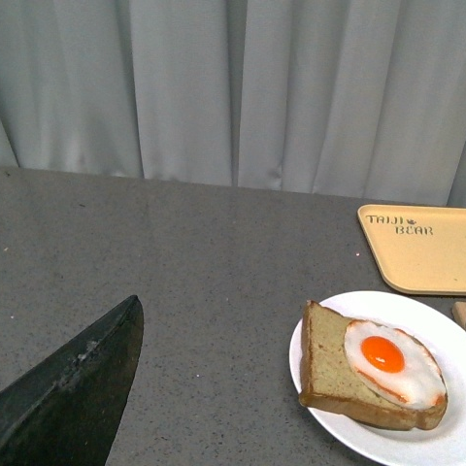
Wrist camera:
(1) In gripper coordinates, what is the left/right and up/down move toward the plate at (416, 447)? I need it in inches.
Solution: 4.5 inches to the right and 9.6 inches down.
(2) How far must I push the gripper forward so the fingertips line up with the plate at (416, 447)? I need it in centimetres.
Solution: 11.1 centimetres.
